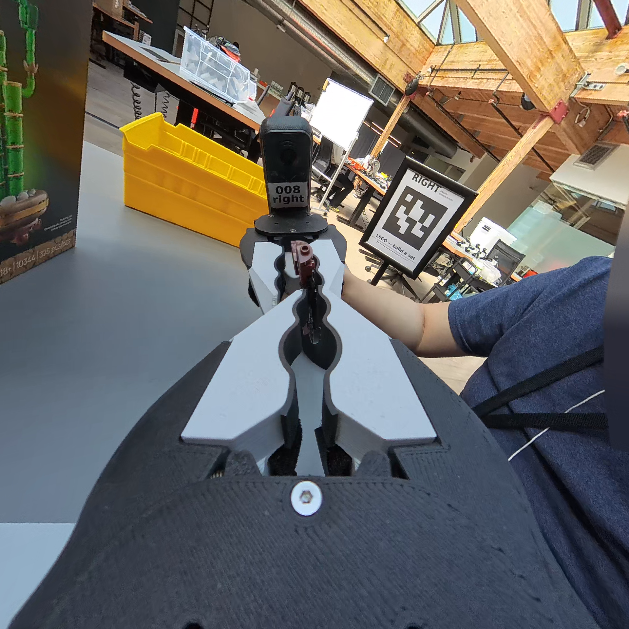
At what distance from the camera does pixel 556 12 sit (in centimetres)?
406.3

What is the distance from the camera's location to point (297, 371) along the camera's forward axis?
1.057ft

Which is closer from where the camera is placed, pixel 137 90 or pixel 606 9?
pixel 137 90

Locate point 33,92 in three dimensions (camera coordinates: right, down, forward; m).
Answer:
(-0.187, -0.148, 0.176)

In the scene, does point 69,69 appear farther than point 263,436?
Yes

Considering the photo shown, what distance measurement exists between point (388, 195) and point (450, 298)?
169.5cm

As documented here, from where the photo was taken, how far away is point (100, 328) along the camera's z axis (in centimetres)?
23.8

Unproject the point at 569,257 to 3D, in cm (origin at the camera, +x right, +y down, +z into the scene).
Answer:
(420.2, -94.9, 435.4)

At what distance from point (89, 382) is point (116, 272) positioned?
144 mm

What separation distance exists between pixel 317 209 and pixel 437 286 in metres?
2.254

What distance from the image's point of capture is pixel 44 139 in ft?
0.650

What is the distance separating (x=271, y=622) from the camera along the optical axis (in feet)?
0.122

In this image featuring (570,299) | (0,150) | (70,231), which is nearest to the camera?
(0,150)

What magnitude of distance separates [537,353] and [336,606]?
410 millimetres

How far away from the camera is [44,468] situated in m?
0.158

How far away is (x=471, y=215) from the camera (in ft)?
14.423

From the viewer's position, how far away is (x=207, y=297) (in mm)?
339

